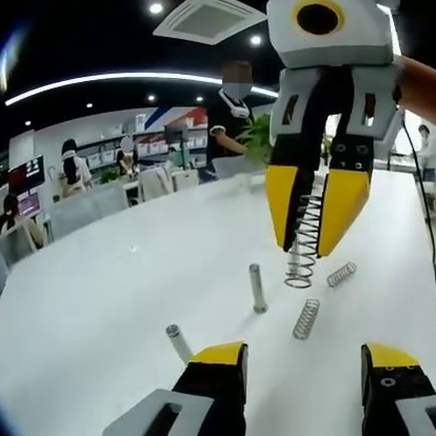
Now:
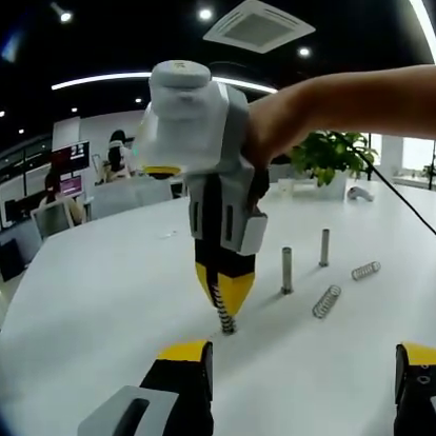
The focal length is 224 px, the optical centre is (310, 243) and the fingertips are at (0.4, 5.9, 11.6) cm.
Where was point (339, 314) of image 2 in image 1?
[320, 328]
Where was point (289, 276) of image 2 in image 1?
[260, 293]
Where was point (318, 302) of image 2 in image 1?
[297, 322]
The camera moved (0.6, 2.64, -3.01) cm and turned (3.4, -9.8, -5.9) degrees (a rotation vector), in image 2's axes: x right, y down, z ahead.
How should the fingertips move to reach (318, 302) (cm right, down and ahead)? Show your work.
Same point in image 1: (297, 322)
Lens distortion: small
With the camera's turn undone = (297, 322) rotated by (-3.4, 9.8, 5.9) degrees = (327, 338)
Parallax in y = 338 − 302 = 36 px
Pixels from centre = 338 − 243 = 95 px
Depth = (focal length × move down − pixels from centre × move ahead) / parallax = (224 × 2.64 − 95 × (-3.01)) / 36 = (591.36 − (-285.95)) / 36 = 877.31 / 36 = 24.4 cm
Right of the camera ≈ 0.9 cm
Down from the camera ≈ 6.6 cm
From the fingertips = (right, down, depth) − fingertips = (0.9, 6.6, 24.4) − (0.4, 5.9, 11.6) = (0.5, 0.7, 12.8) cm
Would closing now pinch that exact spot? no
